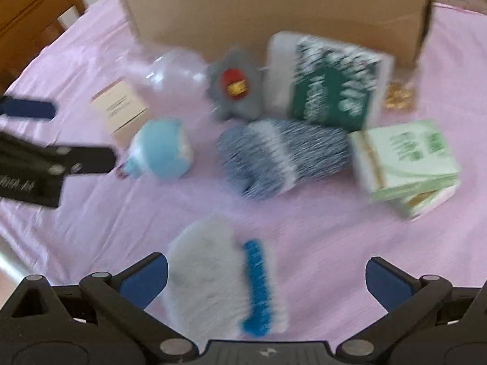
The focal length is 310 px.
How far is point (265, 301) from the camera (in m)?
0.144
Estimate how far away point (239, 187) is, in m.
0.200
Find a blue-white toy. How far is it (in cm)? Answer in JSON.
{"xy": [159, 150], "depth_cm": 19.8}
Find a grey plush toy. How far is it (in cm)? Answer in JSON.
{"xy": [235, 79], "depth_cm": 19.0}
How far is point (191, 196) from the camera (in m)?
0.219
